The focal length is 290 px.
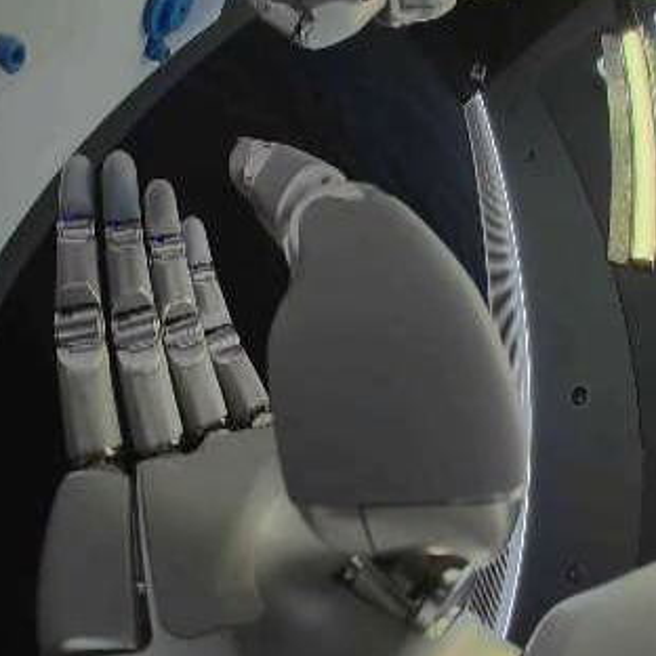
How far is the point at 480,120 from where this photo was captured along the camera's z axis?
2311mm

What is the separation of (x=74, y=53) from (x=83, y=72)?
0.023 metres

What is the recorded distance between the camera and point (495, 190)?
2130 mm

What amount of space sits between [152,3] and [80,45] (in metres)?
0.075

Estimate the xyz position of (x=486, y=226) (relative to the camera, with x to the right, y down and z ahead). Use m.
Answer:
(1.374, -0.629, 2.169)

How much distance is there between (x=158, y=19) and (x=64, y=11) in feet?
0.364

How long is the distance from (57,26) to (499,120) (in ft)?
9.990

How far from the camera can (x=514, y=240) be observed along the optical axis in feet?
6.310

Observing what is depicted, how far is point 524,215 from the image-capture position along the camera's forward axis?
1.850 m

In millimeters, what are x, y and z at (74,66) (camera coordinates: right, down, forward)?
(-170, -136, 103)

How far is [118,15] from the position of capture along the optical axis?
0.365ft

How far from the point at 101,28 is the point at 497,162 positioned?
280.7 centimetres

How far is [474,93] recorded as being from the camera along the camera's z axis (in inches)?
92.42

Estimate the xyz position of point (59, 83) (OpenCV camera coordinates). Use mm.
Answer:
(-176, -123, 99)

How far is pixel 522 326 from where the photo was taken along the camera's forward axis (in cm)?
177.1

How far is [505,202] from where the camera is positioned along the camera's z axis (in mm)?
2027

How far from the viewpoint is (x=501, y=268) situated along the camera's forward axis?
6.546 feet
